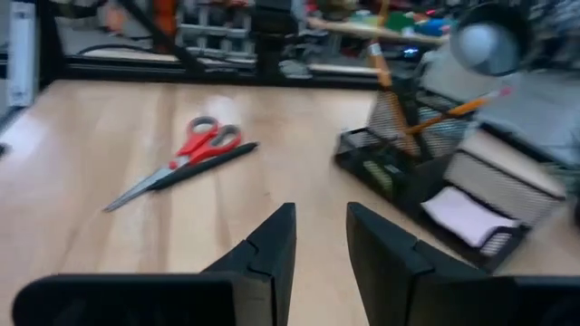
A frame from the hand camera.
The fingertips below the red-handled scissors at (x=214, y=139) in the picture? Yes.
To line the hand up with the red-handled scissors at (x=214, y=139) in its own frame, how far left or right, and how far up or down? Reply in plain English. To center the red-handled scissors at (x=214, y=139) on the tool axis, the gripper moves 10.7 centimeters left and 4.1 centimeters down.
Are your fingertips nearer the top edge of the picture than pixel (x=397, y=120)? No.
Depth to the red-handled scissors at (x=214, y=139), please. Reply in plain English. Along the camera's viewing axis, the red-handled scissors at (x=214, y=139) are 36.1 centimeters out.
